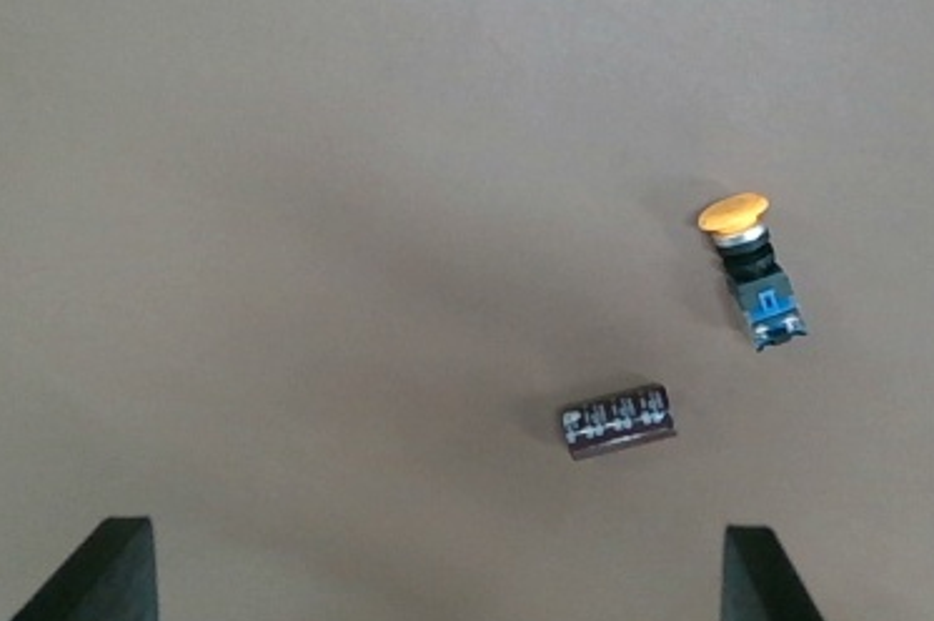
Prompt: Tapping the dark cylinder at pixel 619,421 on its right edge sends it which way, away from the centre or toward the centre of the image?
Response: toward the centre

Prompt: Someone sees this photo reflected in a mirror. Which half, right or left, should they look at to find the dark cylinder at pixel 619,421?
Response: left

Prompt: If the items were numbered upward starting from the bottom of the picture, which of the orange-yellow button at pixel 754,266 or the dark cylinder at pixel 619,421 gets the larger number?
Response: the orange-yellow button

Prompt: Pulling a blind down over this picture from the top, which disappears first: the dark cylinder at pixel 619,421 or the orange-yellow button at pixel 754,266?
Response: the orange-yellow button

